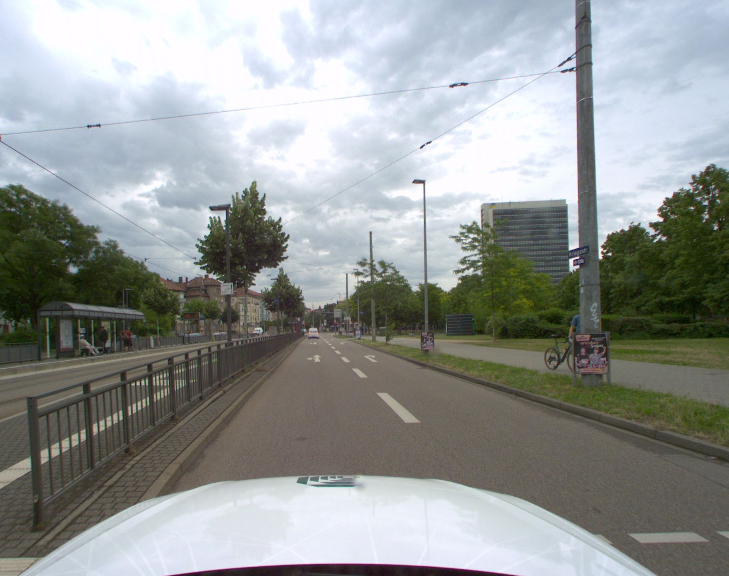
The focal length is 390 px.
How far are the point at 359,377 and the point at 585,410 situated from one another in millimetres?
6377

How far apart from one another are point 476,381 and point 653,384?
150 inches

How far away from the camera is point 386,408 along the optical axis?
7.15 m

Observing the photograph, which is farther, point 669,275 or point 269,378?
point 669,275

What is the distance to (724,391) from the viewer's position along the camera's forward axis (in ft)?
26.0

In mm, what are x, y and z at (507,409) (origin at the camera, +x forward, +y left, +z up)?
(7262, -2605, -2234)

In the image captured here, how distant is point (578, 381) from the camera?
30.6 feet

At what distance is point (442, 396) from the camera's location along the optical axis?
854 centimetres

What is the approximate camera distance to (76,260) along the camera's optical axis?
105 ft

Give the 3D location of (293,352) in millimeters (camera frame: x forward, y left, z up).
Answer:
(22982, 4394, -3902)

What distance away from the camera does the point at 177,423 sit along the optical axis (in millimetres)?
5069

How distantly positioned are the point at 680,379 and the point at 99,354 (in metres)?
25.6

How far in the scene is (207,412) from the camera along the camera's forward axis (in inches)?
232

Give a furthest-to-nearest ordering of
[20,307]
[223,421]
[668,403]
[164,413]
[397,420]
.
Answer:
[20,307] → [668,403] → [397,420] → [223,421] → [164,413]

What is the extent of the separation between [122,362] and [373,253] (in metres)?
26.4

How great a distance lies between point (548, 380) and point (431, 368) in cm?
543

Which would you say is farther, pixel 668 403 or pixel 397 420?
pixel 668 403

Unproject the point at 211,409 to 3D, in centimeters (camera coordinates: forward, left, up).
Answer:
(611, 260, -202)

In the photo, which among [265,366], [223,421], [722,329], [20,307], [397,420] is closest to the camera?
[223,421]

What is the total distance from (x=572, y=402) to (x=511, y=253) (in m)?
20.6

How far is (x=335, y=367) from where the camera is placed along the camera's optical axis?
1476 centimetres

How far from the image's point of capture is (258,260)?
1362 cm

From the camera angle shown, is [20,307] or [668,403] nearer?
[668,403]
